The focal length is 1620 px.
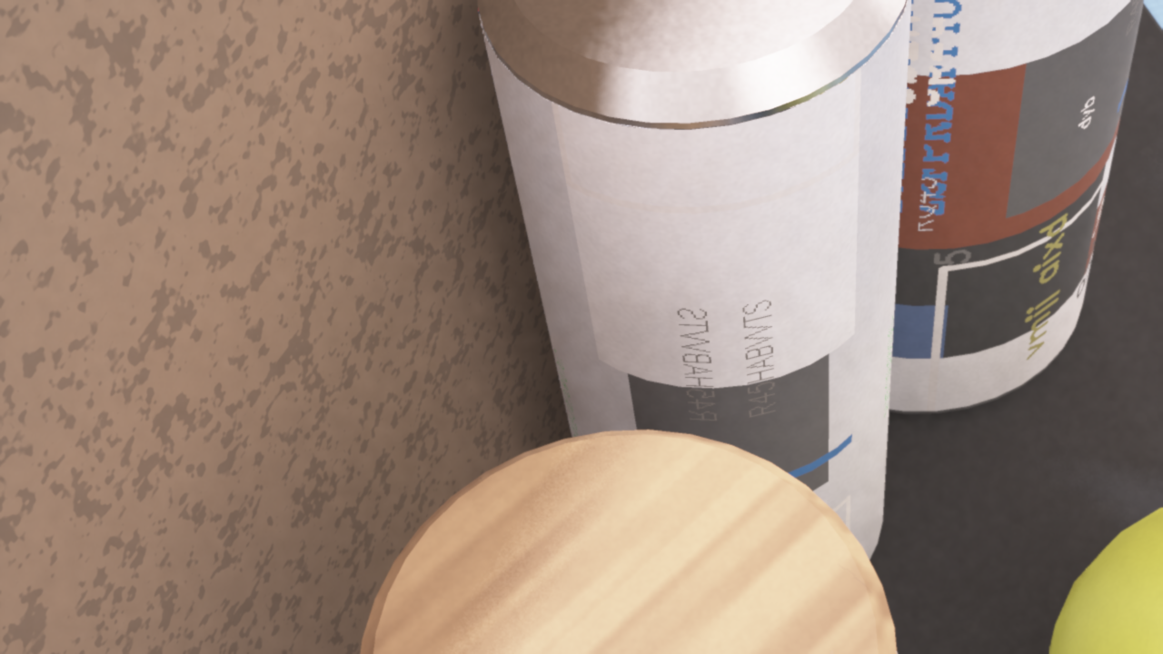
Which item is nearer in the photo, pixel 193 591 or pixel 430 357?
pixel 193 591

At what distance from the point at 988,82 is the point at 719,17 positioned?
2.64 inches

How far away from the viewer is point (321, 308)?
204 mm

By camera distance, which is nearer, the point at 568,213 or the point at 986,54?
the point at 568,213

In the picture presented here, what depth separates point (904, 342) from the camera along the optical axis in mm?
287

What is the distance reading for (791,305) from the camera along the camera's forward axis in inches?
8.28

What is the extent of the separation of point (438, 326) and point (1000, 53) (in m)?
0.090

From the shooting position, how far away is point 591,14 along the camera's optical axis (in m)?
0.188

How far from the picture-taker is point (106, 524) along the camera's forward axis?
17.7cm

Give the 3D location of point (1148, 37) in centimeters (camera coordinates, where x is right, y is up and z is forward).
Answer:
(12.7, 6.5, 36.2)

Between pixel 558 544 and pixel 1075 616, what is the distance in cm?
9.7

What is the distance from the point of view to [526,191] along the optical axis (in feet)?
0.694

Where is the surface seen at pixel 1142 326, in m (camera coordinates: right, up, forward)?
(0.109, 0.000, 0.315)

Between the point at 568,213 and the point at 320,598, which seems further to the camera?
the point at 320,598

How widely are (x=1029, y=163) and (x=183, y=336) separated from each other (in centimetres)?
13.8

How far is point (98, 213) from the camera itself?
0.160 metres

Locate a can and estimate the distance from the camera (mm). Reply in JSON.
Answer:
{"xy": [717, 219], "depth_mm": 194}

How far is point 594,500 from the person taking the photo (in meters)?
0.180
